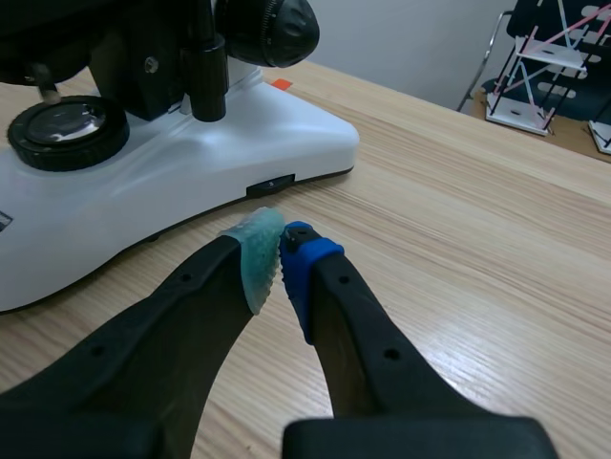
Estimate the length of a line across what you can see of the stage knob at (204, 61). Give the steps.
Actual span ≈ 2.5 cm
Edges: (181, 61), (226, 61)
Span in the image = 226 - 181 = 45 px
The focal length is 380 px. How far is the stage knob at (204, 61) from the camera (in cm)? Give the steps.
Distance = focal length * actual span / span in the image = 380 * 2.5 / 45 = 21.1 cm
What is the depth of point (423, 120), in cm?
42.1
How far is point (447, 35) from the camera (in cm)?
113.9
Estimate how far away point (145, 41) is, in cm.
21.2
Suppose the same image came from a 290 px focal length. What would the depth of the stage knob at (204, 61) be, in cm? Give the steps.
Distance = focal length * actual span / span in the image = 290 * 2.5 / 45 = 16.1 cm
